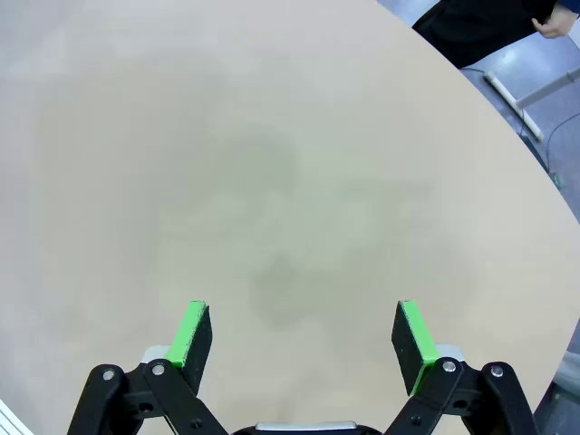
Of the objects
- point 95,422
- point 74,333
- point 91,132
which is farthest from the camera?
point 91,132

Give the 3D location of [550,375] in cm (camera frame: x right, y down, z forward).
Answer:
(34.6, 20.1, 30.5)

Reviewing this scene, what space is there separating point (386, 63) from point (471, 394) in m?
0.316

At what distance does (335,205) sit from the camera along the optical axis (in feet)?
0.906

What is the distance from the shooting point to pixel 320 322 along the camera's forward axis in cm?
26.2

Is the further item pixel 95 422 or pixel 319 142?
pixel 319 142

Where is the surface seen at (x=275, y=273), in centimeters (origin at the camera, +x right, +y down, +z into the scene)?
(-1.2, 3.9, 26.1)

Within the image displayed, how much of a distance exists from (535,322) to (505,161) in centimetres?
19.6

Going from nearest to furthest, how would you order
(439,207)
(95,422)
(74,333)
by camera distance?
(95,422) < (74,333) < (439,207)

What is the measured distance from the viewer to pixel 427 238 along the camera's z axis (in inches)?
11.35

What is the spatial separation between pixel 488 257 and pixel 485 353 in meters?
0.103

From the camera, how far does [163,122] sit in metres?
0.258

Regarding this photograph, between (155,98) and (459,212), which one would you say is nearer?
(155,98)

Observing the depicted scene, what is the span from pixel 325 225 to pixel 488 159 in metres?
0.209

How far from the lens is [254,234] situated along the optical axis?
26.1 cm

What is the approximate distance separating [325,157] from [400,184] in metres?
0.074

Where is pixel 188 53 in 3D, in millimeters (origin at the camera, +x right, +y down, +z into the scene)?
(-96, -160, 269)

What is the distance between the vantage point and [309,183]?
0.274 m

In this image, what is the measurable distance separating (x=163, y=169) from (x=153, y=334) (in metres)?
0.135

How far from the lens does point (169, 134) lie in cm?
25.8

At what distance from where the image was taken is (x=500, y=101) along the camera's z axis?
1.456 meters

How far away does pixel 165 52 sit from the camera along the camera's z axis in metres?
0.265

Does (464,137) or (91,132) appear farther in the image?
(464,137)
